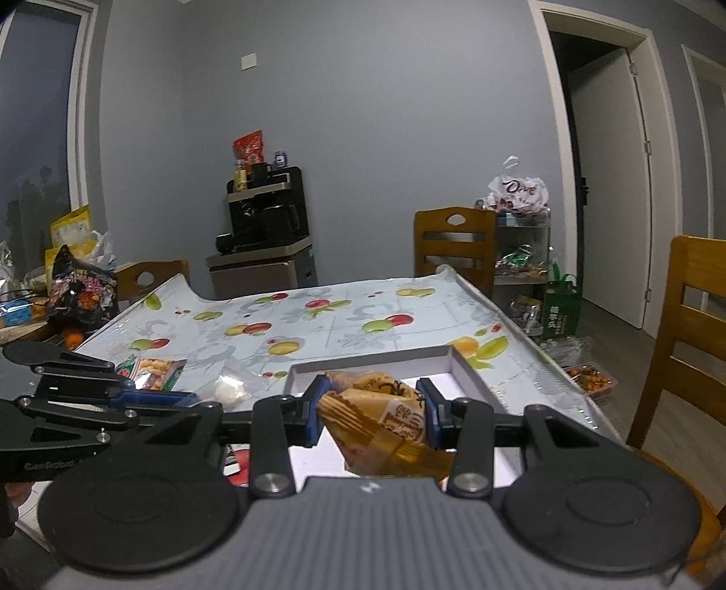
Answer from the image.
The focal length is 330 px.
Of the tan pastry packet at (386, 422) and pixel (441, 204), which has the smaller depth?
tan pastry packet at (386, 422)

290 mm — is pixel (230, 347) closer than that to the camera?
No

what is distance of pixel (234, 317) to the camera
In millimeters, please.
748

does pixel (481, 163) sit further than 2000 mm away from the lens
No

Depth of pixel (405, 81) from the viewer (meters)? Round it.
1.40

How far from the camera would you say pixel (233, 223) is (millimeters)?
1611

